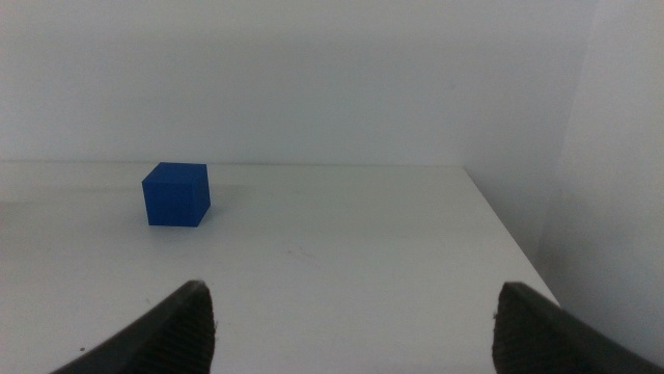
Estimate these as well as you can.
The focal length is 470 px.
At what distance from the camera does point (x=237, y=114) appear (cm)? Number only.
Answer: 63.3
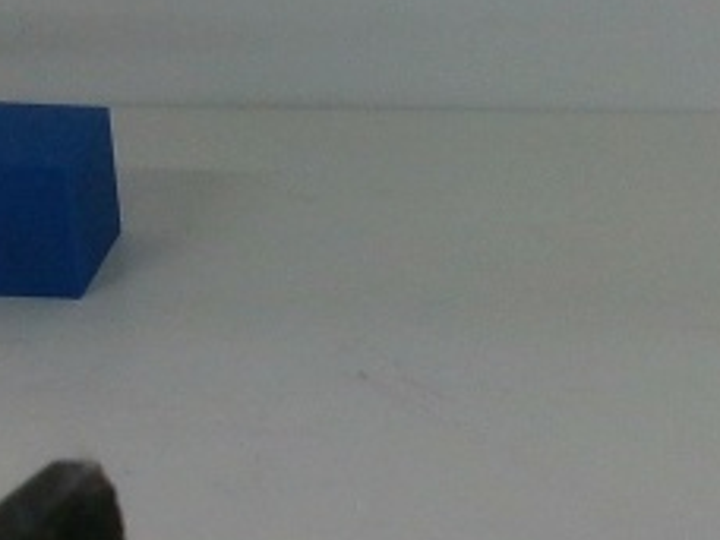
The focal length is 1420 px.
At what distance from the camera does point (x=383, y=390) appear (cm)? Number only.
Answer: 45.2
